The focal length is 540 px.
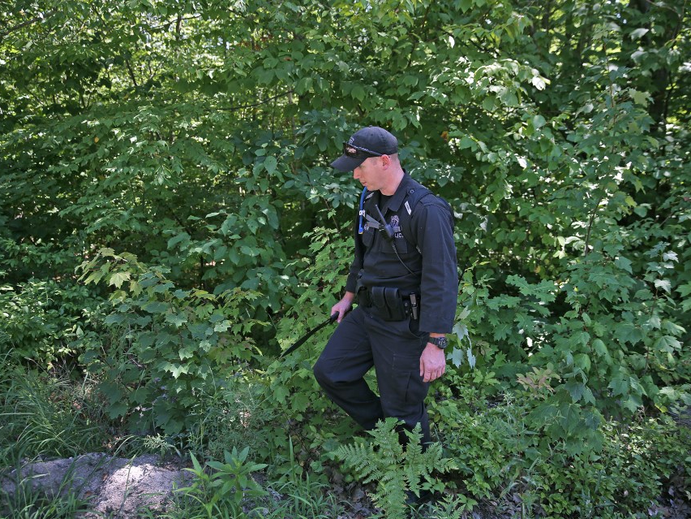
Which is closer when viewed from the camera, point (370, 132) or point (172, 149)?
point (370, 132)

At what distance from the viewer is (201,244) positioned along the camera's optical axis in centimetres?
432

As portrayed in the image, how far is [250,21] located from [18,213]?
2.91 meters

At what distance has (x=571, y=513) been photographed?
3.15 meters

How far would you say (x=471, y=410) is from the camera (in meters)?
3.60

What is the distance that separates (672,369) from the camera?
3804 mm

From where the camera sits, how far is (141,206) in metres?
4.91

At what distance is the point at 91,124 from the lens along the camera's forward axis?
464cm

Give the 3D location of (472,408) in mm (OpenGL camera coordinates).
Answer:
(861, -1012, -3623)

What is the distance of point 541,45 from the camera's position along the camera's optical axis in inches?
212

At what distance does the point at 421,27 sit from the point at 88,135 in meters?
3.18

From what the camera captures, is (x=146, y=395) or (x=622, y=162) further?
(x=622, y=162)

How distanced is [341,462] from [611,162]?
2.90m

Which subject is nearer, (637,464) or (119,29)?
(637,464)

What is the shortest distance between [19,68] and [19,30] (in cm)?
52

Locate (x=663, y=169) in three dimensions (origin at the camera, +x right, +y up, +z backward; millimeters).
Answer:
(3067, 870, -5114)

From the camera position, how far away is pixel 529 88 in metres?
5.48

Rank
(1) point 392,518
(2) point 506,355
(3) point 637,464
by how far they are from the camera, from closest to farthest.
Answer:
(1) point 392,518, (3) point 637,464, (2) point 506,355

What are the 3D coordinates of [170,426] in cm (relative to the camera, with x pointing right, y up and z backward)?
(-107, -102, -331)

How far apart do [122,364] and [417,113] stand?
10.1 feet

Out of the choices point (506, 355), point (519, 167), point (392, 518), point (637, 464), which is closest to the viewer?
point (392, 518)

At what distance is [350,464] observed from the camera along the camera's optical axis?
265 cm

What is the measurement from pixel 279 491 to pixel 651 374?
9.93ft
